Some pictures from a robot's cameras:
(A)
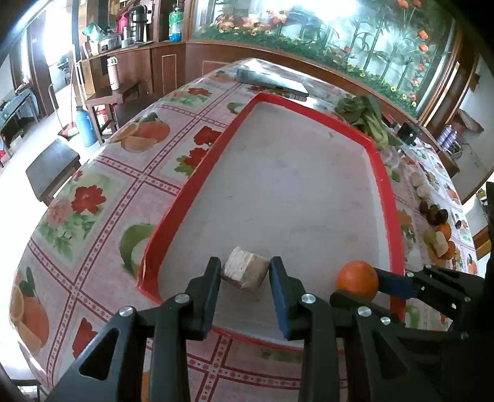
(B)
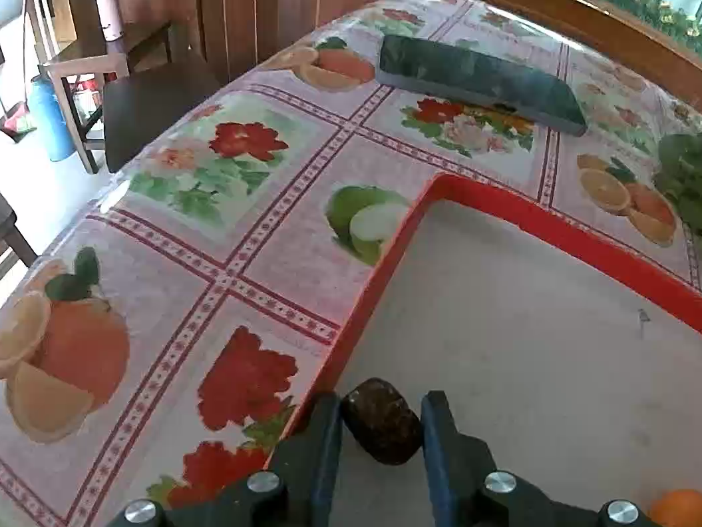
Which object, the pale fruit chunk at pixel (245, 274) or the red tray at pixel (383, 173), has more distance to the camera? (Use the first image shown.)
The red tray.
